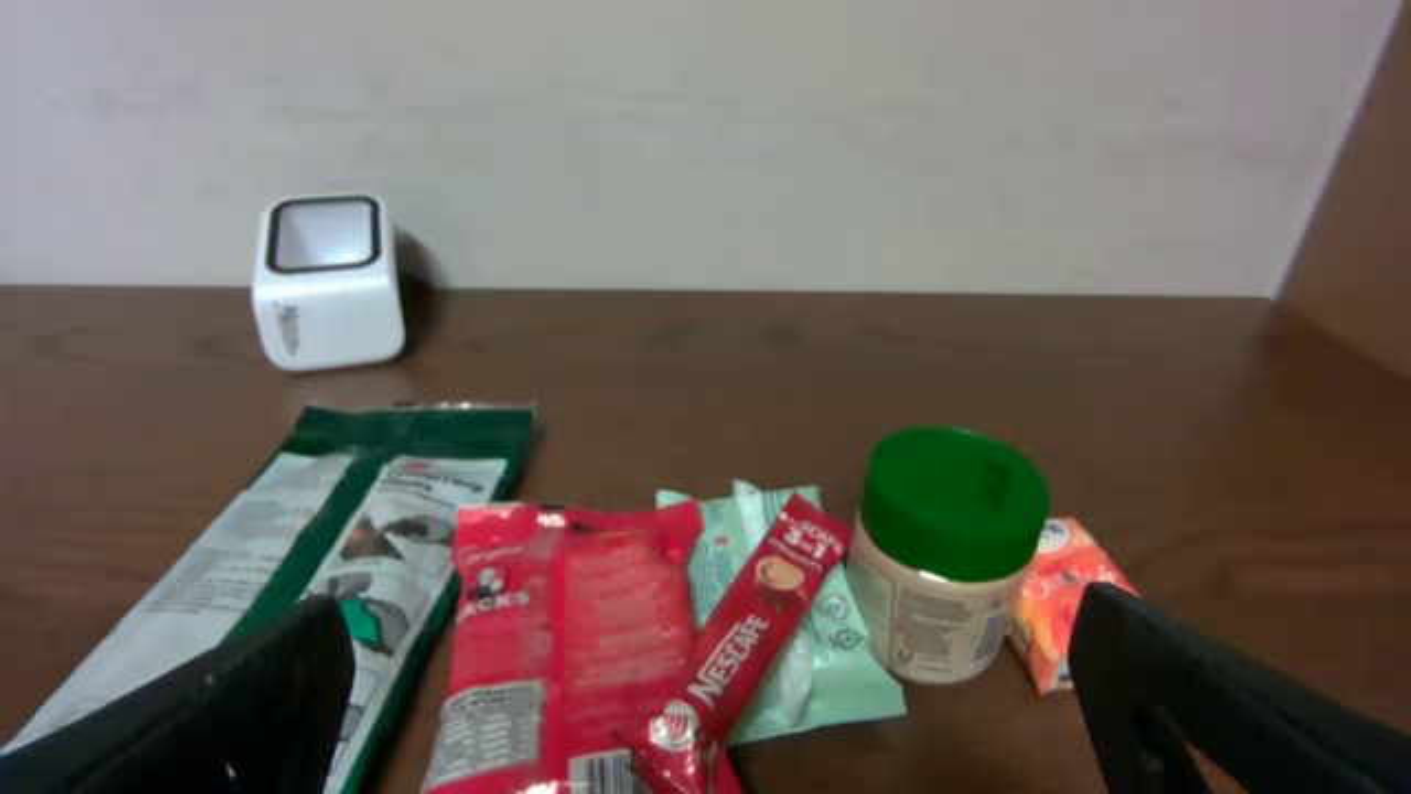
Suppose the image is mirrored top-to-bottom; is the red packet @ 673,739 then positioned lower in it than the jar?
Answer:
No
For someone looking through this camera's viewfinder, is the jar on their left or right?
Answer:
Right
Going sideways from the left border of the picture to the barcode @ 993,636, would the path cross the red packet @ 673,739's horizontal position?
Answer:
Yes
Seen from the camera, does reaching the red packet @ 673,739 from its left put the hand between the barcode and the red packet @ 673,739?
Answer:
No
